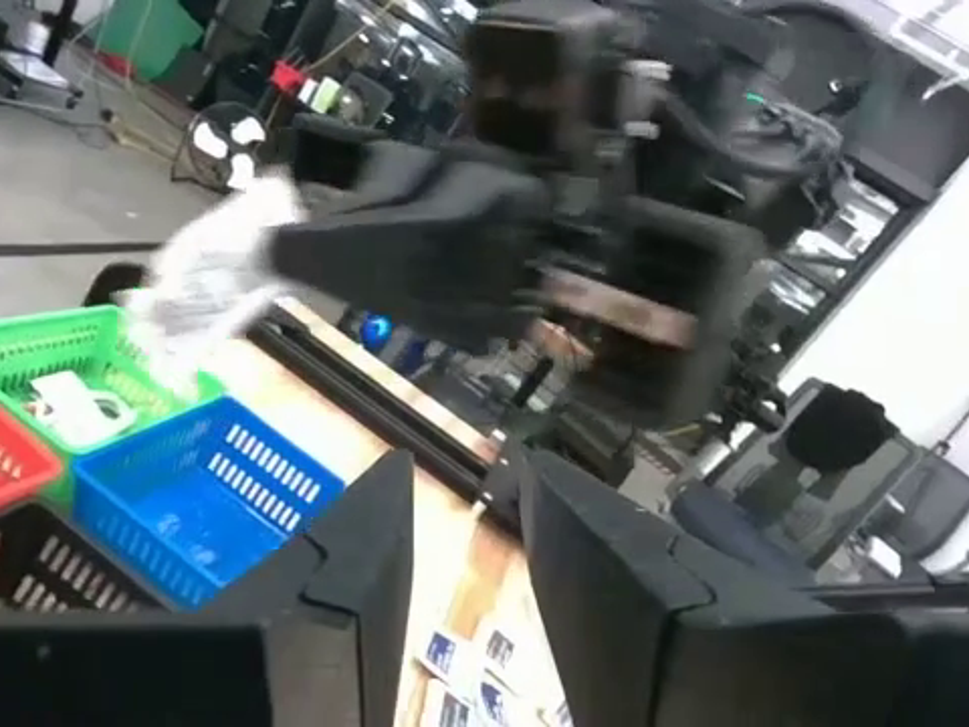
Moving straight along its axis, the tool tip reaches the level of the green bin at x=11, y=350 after 0.283 m.
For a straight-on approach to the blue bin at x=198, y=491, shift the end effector 0.157 m left and 0.175 m down.
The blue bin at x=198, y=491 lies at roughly 0.446 m from the camera.
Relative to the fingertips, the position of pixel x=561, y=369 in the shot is higher.
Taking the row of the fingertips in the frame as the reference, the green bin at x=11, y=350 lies above it.
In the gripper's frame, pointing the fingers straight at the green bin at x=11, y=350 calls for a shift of 0.259 m left and 0.070 m down.
